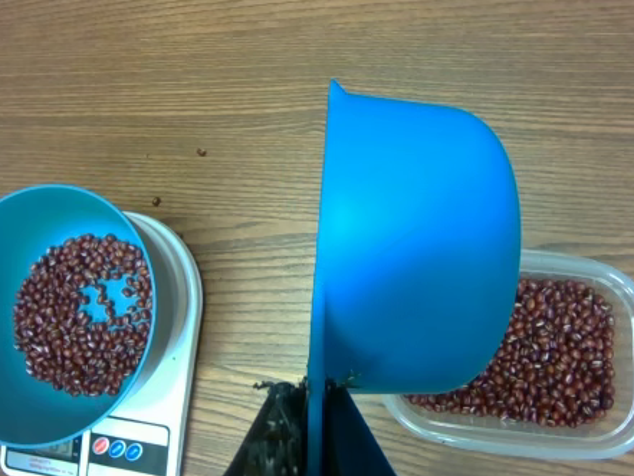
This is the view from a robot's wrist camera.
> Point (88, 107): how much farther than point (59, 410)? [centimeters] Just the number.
11.3
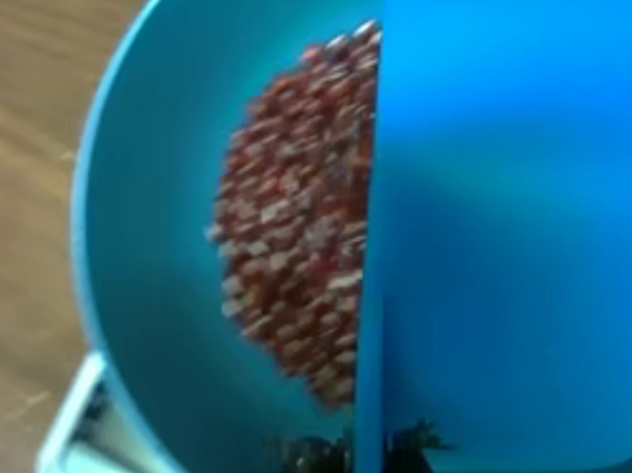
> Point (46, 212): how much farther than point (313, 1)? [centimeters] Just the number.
7.8
